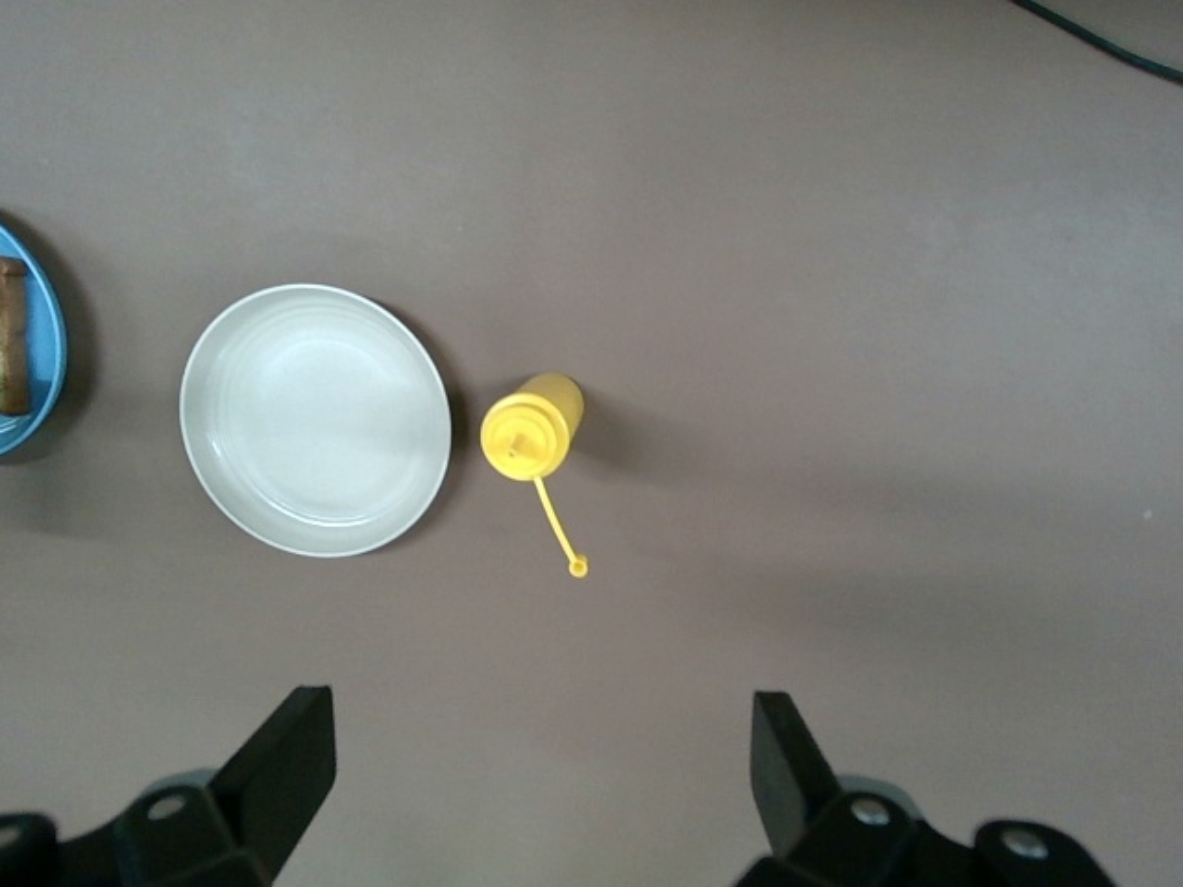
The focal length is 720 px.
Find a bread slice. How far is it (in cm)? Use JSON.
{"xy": [13, 309], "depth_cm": 51.2}
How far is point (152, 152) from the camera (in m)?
0.50
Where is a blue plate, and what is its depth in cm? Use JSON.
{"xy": [47, 328], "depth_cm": 52.0}
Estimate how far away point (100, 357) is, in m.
0.53
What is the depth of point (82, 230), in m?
0.51
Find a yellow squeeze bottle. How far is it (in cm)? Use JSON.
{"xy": [527, 429], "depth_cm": 37.2}
